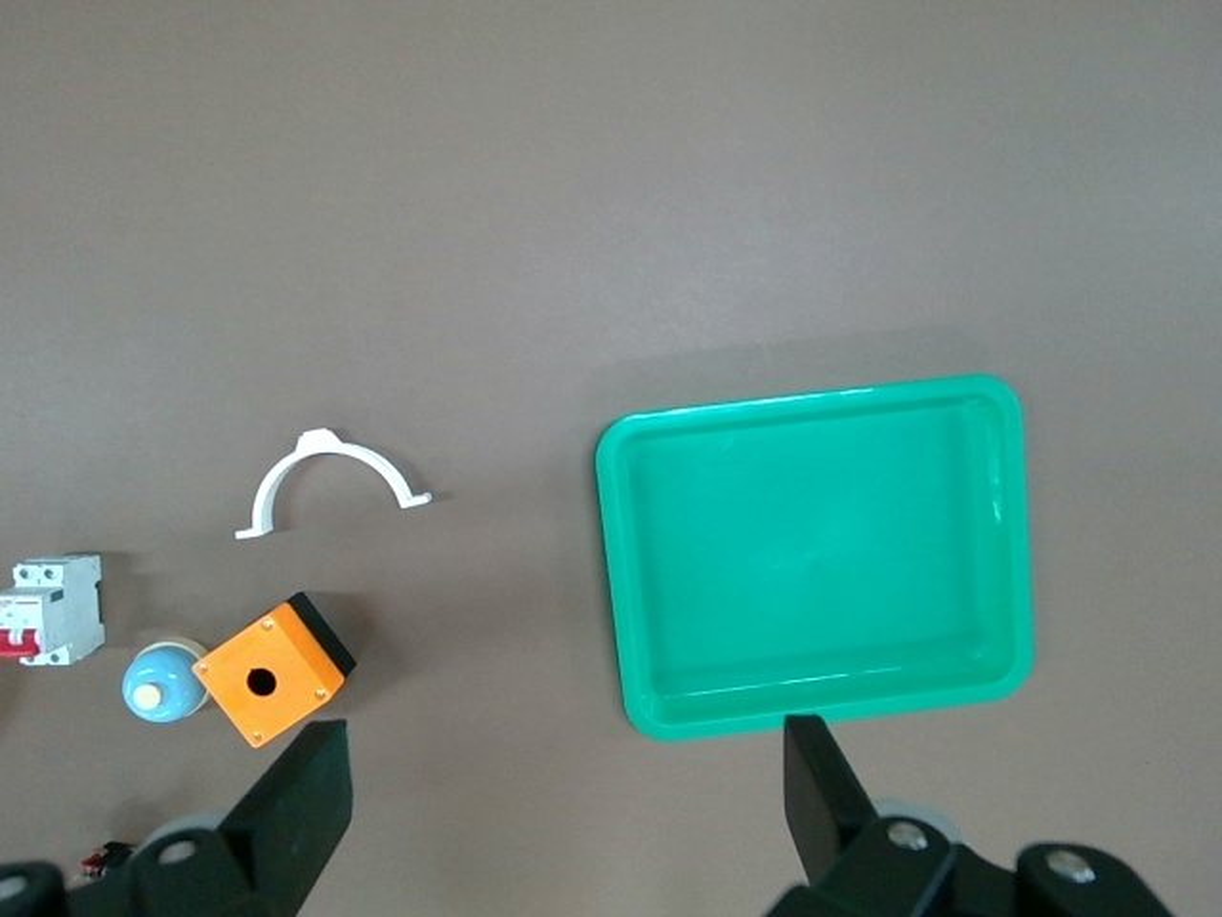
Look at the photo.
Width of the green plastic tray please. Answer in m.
0.333 metres.
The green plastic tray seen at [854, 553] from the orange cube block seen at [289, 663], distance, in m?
0.445 metres.
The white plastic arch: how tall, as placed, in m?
0.018 metres.
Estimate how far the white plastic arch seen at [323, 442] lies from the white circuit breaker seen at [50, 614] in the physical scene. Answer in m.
0.226 metres.
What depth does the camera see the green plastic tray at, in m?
0.606 metres.
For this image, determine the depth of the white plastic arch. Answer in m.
0.566 metres.
